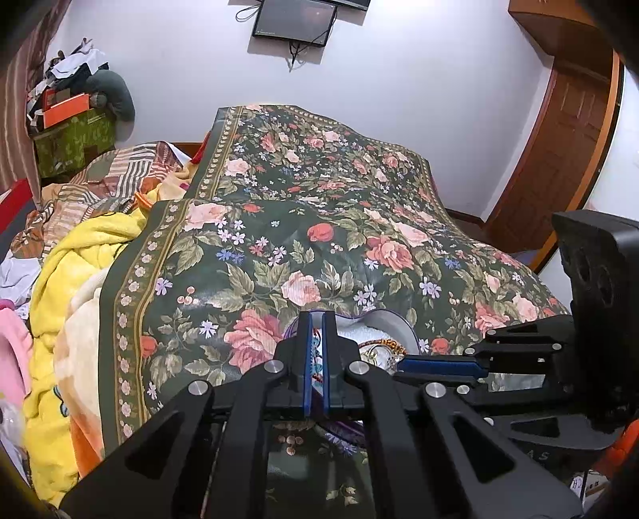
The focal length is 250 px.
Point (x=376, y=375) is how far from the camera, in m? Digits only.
0.074
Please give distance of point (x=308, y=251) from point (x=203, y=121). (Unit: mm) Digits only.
1416
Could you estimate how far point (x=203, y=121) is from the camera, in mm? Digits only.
1183
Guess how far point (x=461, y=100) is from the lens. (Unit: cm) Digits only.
127.1
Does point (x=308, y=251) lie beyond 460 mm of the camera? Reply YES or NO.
NO
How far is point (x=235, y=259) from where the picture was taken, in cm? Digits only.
22.0
